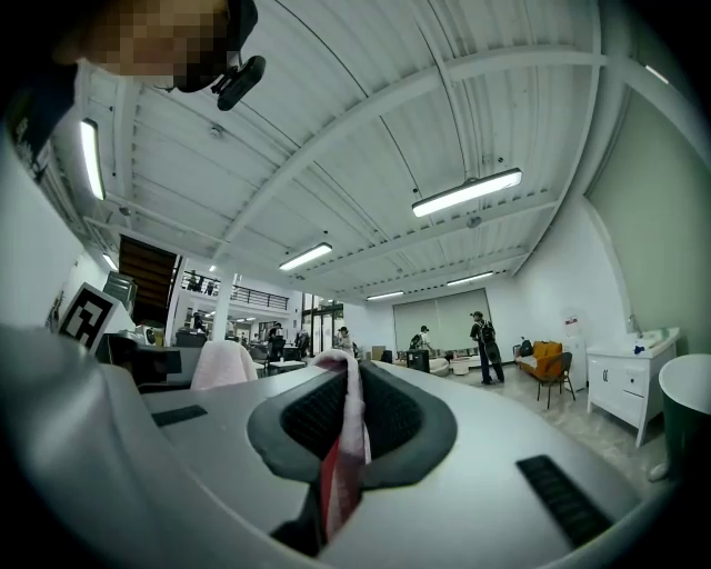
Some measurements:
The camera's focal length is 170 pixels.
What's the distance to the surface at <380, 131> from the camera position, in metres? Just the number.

1.20

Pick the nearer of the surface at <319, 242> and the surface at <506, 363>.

surface at <319, 242>

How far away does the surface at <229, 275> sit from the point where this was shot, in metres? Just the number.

3.09

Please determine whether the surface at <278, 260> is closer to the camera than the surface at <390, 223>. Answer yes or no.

No.

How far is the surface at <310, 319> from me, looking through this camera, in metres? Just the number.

4.96

